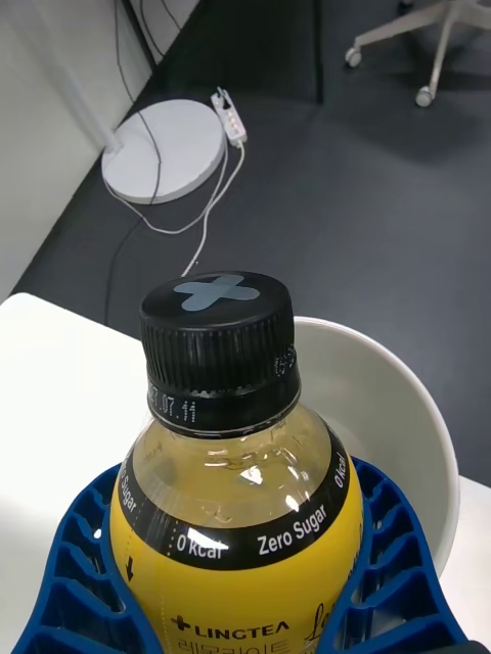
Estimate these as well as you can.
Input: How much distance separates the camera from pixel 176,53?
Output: About 2.03 m
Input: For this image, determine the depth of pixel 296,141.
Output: About 1.61 m
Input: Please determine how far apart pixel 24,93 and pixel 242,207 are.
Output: About 0.88 m
